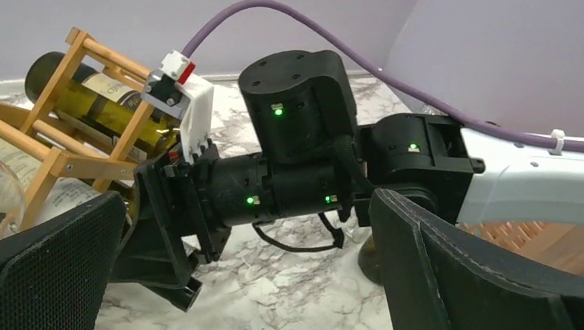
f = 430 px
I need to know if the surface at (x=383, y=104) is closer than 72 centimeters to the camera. No
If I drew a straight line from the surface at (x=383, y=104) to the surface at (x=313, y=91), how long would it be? 80.2 centimeters
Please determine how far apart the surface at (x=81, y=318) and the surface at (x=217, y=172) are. 21.3 centimeters
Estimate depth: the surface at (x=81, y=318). 11.3 centimeters
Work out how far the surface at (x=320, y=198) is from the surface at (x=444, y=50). 83.5 centimeters
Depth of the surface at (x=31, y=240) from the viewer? 9.4 centimeters
